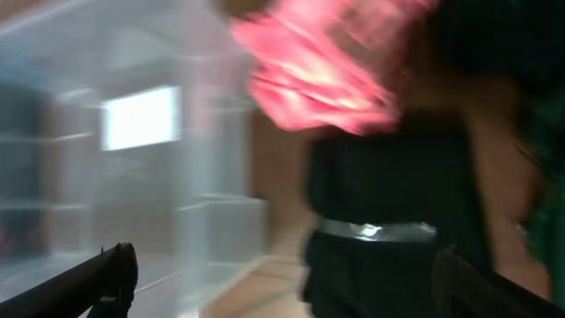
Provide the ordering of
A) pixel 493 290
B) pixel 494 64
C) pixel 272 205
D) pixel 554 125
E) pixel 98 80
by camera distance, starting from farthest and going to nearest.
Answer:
pixel 98 80
pixel 272 205
pixel 494 64
pixel 554 125
pixel 493 290

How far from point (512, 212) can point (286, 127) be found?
0.202m

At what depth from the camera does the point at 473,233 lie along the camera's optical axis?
221 millimetres

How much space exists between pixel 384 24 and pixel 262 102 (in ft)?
0.423

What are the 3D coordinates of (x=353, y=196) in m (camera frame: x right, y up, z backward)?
(0.058, -0.031, -0.243)

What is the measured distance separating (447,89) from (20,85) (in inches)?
20.47

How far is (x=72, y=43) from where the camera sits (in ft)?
1.015

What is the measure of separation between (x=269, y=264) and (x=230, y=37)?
0.239 meters

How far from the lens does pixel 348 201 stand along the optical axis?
244 millimetres

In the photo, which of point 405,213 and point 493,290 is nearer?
point 493,290

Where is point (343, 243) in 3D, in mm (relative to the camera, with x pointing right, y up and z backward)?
(50, -69, -243)

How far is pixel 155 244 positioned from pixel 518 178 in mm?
373

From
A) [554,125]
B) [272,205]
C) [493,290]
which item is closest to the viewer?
[493,290]

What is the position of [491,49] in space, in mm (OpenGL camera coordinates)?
(167, 88, -235)

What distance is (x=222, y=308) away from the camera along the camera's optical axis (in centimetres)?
32.3

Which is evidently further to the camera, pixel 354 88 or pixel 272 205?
pixel 272 205

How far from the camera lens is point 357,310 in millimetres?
233

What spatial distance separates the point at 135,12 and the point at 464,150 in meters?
0.304

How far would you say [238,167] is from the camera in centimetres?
32.3

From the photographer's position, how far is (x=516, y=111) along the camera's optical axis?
0.228 m

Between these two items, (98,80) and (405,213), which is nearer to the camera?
(405,213)

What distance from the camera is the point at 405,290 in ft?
0.727

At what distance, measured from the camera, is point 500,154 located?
23.1 cm
